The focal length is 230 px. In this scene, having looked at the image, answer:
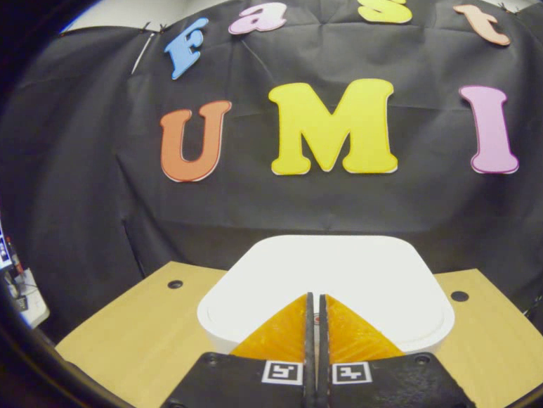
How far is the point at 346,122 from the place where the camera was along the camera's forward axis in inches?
21.71

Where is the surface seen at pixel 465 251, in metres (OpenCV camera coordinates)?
(0.575, 0.167, 0.479)

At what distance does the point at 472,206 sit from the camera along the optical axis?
43.9 cm

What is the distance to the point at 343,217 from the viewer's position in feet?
1.961

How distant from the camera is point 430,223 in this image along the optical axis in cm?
50.5

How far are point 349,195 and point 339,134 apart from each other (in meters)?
0.196

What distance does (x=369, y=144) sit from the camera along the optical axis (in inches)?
21.24

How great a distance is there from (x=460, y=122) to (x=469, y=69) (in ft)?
0.751

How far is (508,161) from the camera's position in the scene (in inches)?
13.66

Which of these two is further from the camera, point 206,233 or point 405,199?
point 206,233

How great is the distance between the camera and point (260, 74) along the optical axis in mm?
619

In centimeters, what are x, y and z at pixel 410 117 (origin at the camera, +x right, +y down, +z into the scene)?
(35.9, -27.1, 48.0)

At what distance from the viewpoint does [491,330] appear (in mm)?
233

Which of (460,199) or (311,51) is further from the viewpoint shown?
(311,51)

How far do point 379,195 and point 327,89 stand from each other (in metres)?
0.377

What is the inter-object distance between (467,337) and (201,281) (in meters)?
0.780

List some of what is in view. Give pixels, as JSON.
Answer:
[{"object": "flat white plastic lid", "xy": [324, 270]}]

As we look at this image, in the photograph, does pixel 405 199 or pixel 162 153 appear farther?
pixel 162 153
